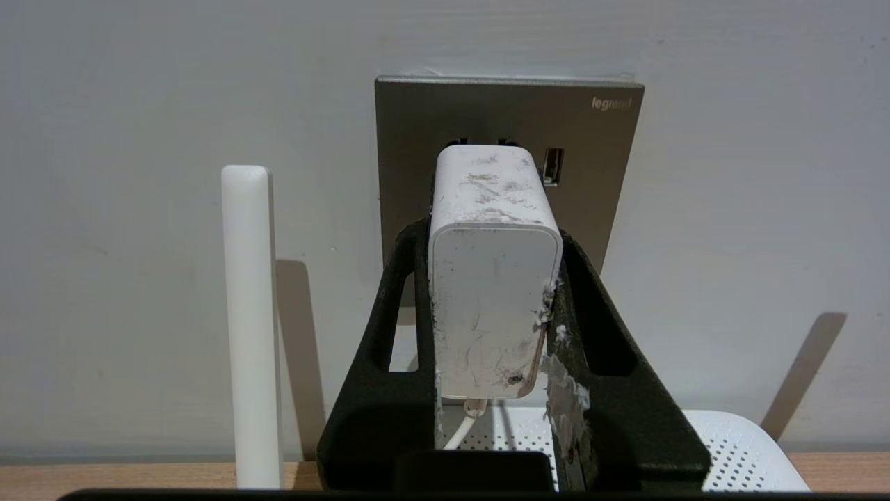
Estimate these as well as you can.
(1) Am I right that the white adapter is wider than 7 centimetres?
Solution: No.
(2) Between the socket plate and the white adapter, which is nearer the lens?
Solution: The white adapter.
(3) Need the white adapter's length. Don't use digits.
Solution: Seven centimetres.
